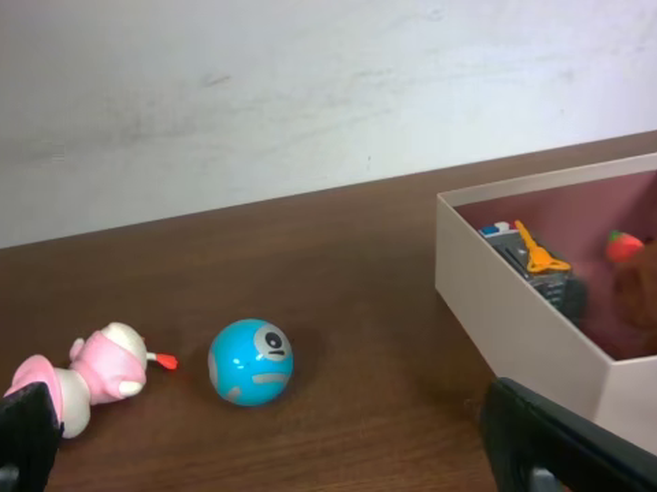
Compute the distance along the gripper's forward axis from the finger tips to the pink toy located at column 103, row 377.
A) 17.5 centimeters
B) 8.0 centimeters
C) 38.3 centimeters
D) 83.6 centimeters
A)
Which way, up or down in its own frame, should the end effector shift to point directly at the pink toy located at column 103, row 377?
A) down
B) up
A)
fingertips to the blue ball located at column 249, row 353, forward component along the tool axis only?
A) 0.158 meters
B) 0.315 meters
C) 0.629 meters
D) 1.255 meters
A)
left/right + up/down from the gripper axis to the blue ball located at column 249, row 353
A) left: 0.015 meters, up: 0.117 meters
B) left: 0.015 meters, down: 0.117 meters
B)
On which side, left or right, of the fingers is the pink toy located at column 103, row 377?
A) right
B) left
B)
